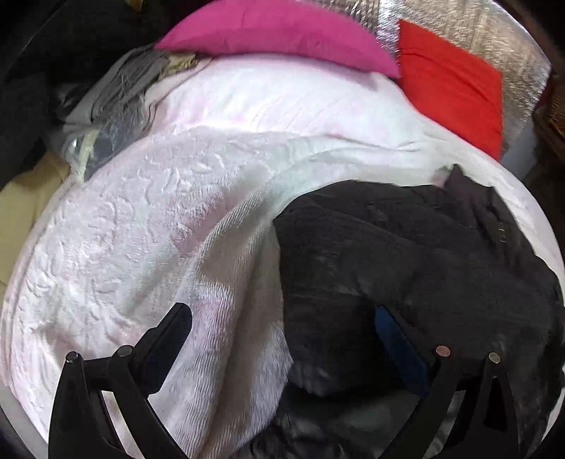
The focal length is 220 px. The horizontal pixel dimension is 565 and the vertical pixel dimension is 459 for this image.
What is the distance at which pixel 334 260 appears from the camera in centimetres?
12.7

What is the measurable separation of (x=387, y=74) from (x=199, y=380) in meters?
0.408

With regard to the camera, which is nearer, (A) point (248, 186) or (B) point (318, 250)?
(B) point (318, 250)

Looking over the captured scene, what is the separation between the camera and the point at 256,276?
0.158 meters

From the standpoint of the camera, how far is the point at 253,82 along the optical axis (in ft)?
0.905

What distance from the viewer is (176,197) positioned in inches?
8.04

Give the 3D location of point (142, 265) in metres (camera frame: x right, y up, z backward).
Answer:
(-0.122, -0.021, -0.160)

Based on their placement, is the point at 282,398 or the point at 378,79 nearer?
the point at 282,398

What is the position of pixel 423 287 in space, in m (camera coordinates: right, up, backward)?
(0.091, -0.029, -0.115)

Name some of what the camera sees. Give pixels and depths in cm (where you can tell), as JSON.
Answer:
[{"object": "jacket", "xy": [405, 265], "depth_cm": 12.4}, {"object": "bedspread", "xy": [141, 230], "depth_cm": 18.2}, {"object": "red pillow", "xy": [451, 84]}, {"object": "pink pillow", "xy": [275, 31]}]

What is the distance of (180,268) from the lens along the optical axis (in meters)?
0.155

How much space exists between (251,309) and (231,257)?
4.0 cm

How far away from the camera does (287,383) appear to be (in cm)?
11.8

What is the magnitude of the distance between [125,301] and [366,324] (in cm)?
18.2

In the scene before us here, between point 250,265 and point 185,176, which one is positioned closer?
point 250,265

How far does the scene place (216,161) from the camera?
0.237 metres

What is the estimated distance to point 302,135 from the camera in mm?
282

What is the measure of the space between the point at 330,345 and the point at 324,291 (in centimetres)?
3.1
